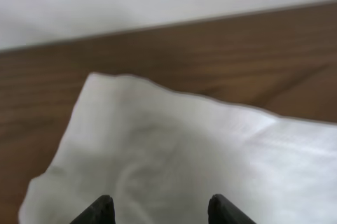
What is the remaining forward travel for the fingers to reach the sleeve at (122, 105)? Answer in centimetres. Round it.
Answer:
7 centimetres
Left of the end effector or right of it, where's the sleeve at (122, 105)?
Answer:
Left
